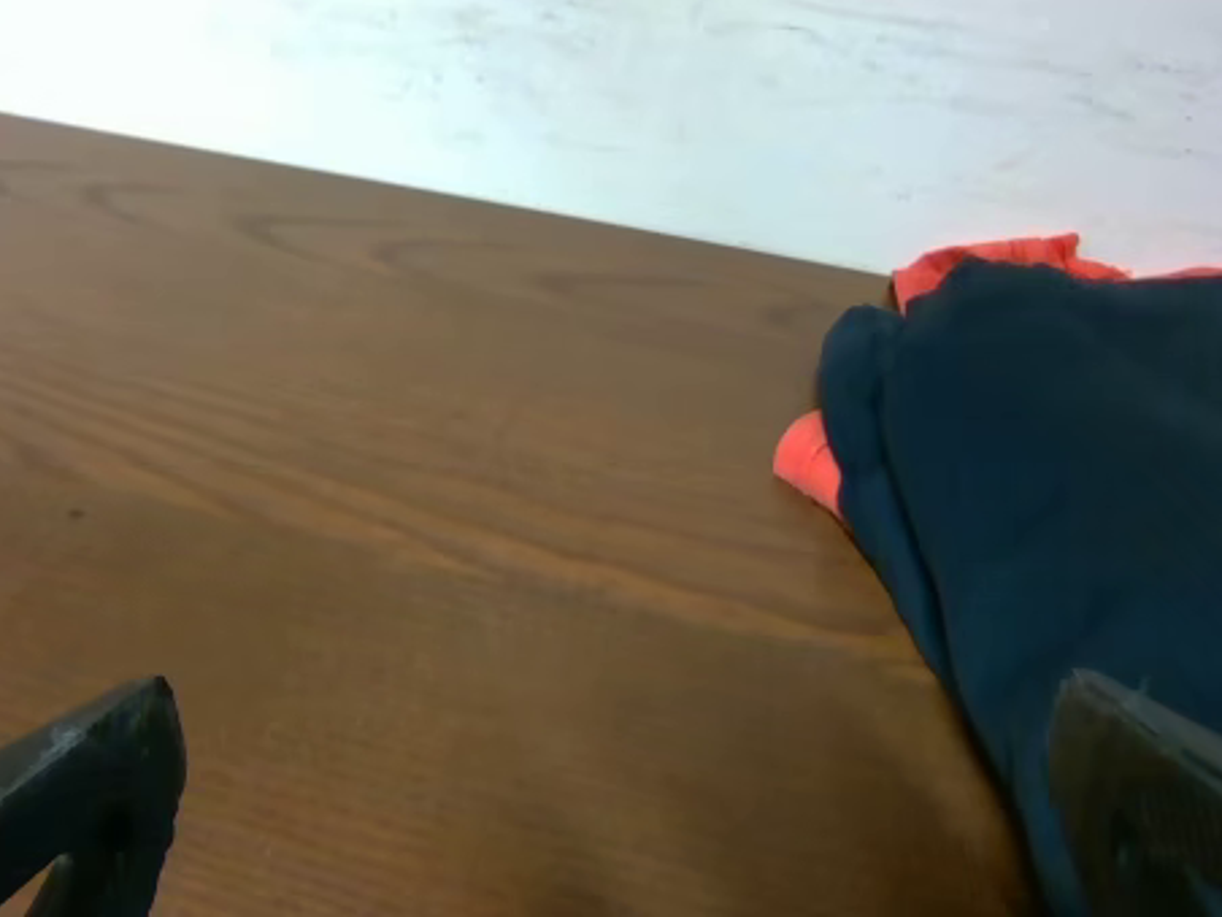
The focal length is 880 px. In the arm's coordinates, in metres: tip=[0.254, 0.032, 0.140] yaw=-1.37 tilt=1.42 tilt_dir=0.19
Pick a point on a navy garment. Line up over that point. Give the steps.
Navy garment: at (1182, 509)
Where the gripper would land: below the picture
Offset right in the picture ≈ 0.205 m
Offset up in the picture ≈ 0.177 m
Picture right, in the arm's axes = (cos(yaw), sin(yaw)) = (cos(-1.37), sin(-1.37)) = (0.199, -0.980)
Picture up, in the arm's axes = (-sin(yaw), cos(yaw)) = (0.980, 0.199)
Move = offset right * picture right + offset up * picture up = 0.205 * (0.199, -0.980) + 0.177 * (0.980, 0.199) = (0.214, -0.166) m
Goal = tip + move = (0.254, 0.032) + (0.214, -0.166) = (0.468, -0.134) m
Distance to move = sqrt(0.214^2 + (-0.166)^2) = 0.271 m
Lined up already (within 0.02 m)? 0.271 >= 0.02, so no
